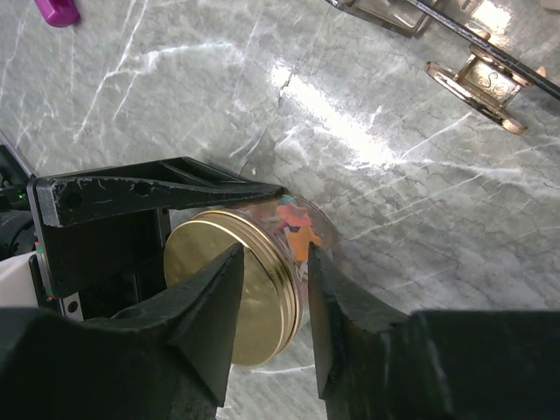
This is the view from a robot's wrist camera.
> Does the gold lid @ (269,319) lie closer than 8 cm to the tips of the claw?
Yep
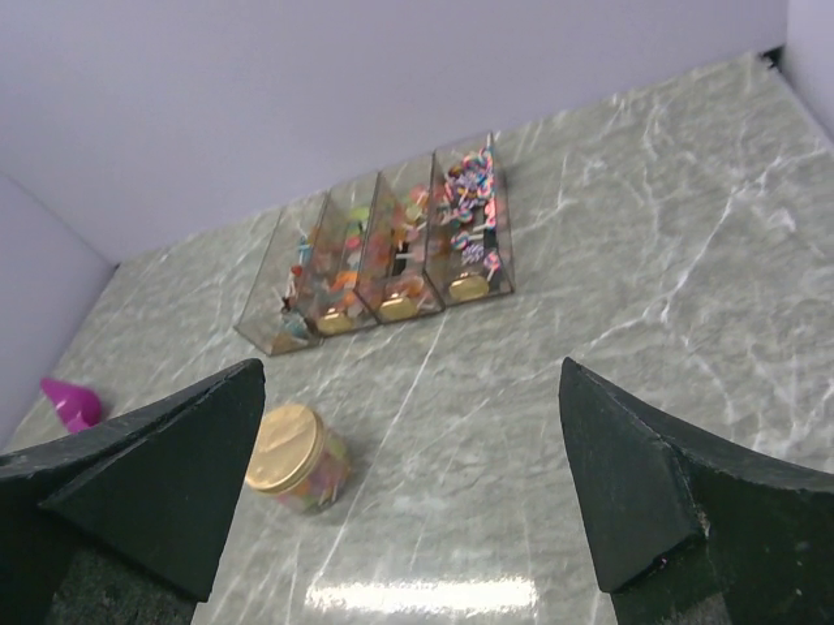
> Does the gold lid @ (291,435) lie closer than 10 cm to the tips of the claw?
Nope
